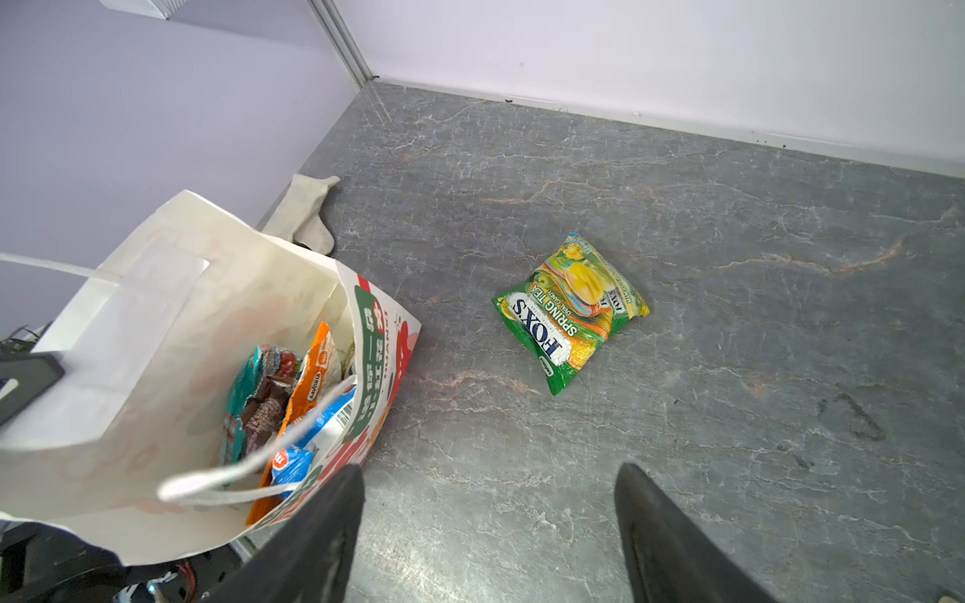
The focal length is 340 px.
1. From the fingertips, how far forward (along the gripper axis) is the orange packet near 313,376?
A. 0.016 m
B. 0.072 m
C. 0.154 m
D. 0.034 m
C. 0.154 m
2. So is the orange packet near 313,376 left of the fingers, or right of them?
A. right
B. left
B. left
